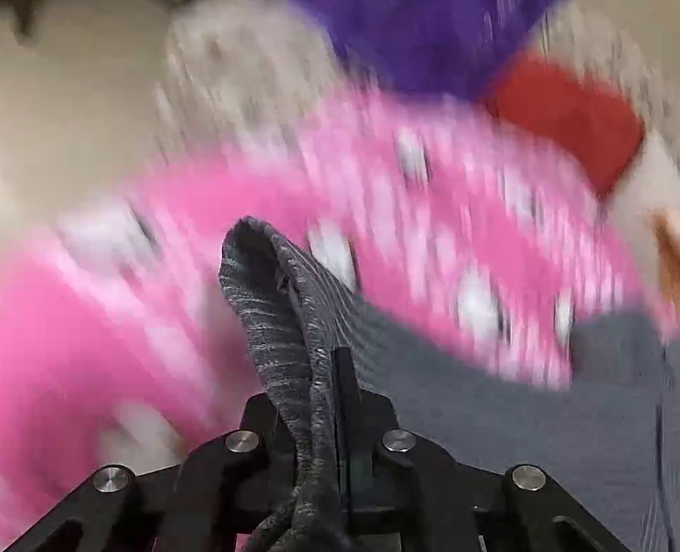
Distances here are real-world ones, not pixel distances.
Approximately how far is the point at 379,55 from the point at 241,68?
0.559 feet

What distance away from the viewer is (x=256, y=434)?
7.9 centimetres

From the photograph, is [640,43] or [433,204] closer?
[433,204]

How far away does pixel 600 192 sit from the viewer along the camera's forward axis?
2.474 ft

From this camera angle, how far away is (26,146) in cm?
76.8

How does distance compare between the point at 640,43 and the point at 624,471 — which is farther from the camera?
the point at 640,43

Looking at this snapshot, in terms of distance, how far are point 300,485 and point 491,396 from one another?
0.16 m

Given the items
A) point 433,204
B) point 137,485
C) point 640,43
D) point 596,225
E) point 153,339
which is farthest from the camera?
point 640,43

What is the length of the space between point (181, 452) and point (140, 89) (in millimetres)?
1242

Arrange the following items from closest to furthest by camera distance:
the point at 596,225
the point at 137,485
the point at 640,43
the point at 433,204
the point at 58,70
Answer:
the point at 137,485 → the point at 433,204 → the point at 596,225 → the point at 640,43 → the point at 58,70

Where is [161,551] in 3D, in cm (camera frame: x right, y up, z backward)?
(-2.5, -4.0, -4.7)

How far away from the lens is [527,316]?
0.27 meters

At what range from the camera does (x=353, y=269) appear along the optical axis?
0.707ft

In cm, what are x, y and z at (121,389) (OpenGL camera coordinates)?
(-7.5, -4.0, -12.8)

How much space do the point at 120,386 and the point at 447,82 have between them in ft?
1.68

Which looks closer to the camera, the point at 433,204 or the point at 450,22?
the point at 433,204

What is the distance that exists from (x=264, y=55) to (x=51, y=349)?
1.354 ft

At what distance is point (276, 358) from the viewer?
12.4 cm

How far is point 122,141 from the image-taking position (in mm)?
935

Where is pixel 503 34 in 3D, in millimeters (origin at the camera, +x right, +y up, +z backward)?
(229, 326, -476)

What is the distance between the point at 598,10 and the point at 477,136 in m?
0.81

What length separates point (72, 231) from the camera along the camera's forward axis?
16.2 centimetres

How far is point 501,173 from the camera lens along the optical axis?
1.122 feet
